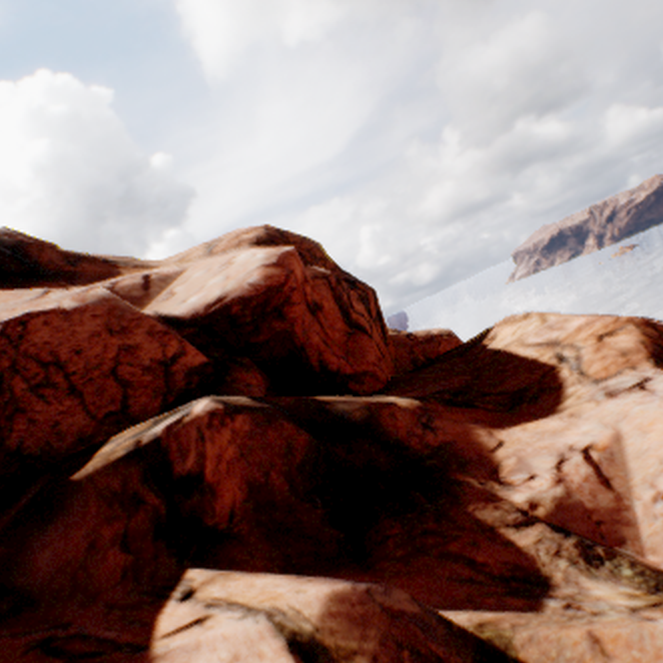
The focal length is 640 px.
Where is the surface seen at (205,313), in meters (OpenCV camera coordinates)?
(-3.51, -0.40, 19.11)

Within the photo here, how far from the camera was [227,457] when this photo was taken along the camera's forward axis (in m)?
11.7

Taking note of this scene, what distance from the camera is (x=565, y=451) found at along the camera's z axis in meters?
13.7

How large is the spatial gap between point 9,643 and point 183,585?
7.36ft

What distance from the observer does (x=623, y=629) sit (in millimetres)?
7747

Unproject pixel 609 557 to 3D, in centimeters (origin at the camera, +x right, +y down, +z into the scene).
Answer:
(483, 393, 1029)

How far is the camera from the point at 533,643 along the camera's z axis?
791cm

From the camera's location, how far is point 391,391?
20.2 metres

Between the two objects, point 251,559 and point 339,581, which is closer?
point 339,581

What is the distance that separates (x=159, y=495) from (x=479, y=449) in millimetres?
7449

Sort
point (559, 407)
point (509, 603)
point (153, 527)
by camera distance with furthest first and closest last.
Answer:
point (559, 407), point (153, 527), point (509, 603)

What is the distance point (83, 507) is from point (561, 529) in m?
8.43

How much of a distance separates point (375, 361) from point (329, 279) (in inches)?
148

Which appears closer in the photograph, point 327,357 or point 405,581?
point 405,581

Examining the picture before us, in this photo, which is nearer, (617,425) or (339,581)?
(339,581)

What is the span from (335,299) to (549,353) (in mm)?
8391

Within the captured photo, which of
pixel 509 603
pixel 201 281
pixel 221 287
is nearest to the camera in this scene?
pixel 509 603

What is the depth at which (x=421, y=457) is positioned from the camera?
14217 millimetres

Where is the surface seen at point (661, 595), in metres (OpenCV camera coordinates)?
(5.18, 4.15, 9.17)

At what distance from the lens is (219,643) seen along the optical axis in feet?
23.7

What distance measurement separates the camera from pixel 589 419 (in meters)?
14.8

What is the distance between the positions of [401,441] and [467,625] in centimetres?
639

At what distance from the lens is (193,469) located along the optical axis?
11281 millimetres
